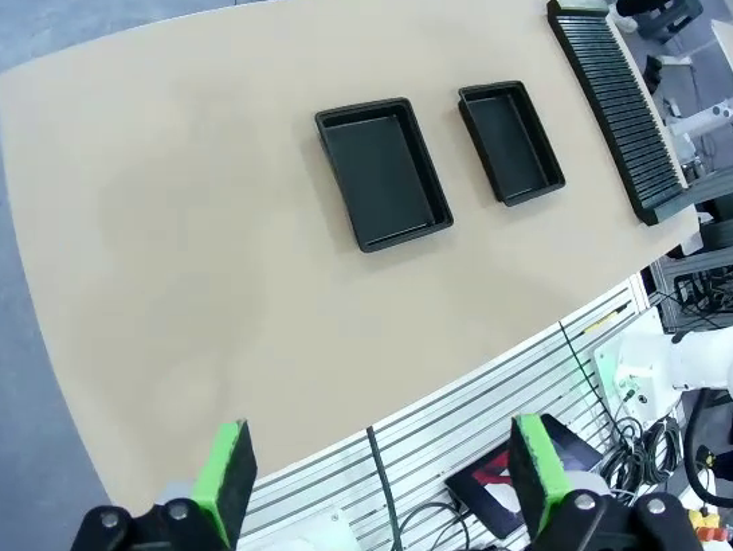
The estimated depth of the table at [155, 219] from the camera is 52.6 cm.
distance from the table at [155, 219] to the surface at [388, 371] is roughly 34.0 cm
The distance of the surface at [557, 278] from the surface at [592, 442] is about 40.7 cm.
